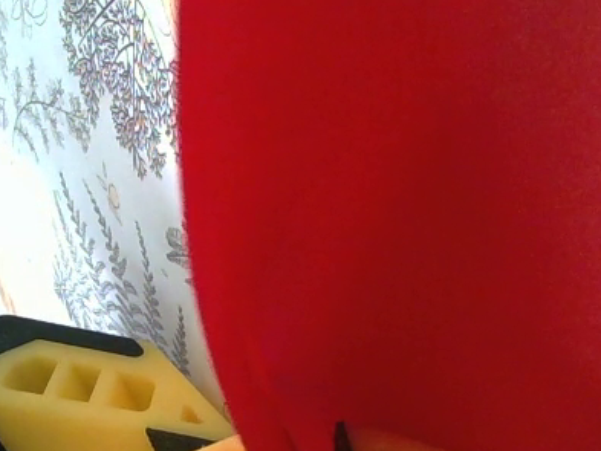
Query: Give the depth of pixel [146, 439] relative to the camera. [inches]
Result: 5.2 inches.
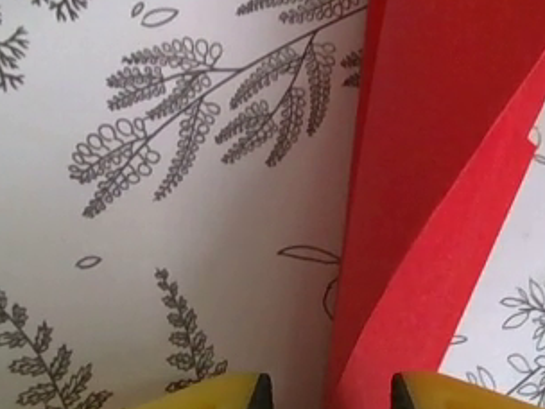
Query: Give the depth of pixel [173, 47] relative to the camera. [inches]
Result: 4.3 inches.
